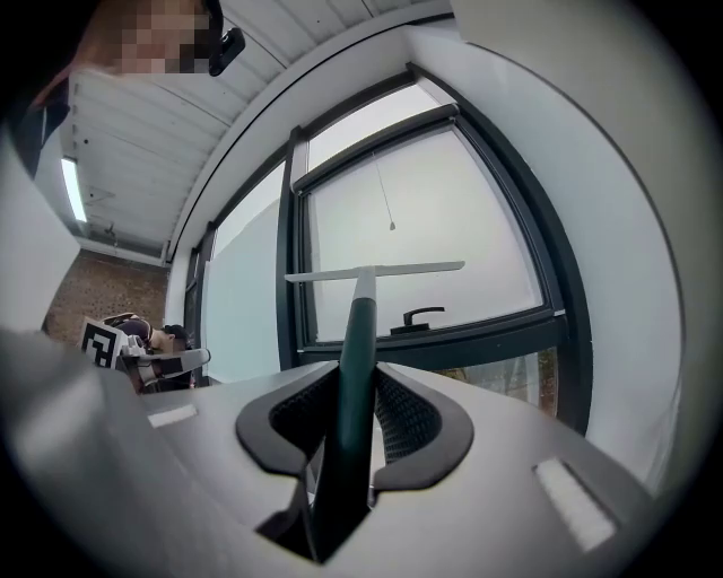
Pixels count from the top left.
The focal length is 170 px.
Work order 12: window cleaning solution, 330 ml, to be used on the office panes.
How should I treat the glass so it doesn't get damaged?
Keep the rubber edge flat against it and press gently and evenly.

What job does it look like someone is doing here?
Cleaning a window with a squeegee

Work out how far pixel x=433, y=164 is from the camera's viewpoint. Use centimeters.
56.0

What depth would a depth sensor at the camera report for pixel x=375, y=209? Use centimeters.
64.6

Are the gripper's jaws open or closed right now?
Closed around a dark green handle

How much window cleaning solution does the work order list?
The work order lists 330 ml of window cleaning solution.

